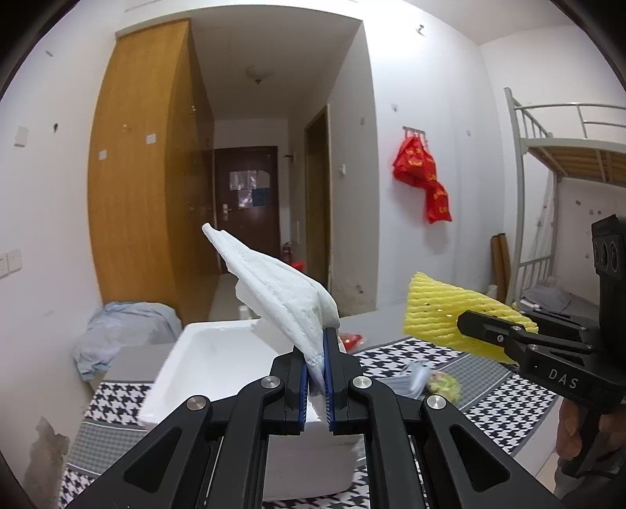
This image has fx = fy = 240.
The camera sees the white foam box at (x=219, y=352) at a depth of 1 foot.
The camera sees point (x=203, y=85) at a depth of 6 feet.
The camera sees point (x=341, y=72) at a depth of 5 feet.
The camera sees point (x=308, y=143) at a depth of 9 feet.
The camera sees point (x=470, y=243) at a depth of 6 feet.
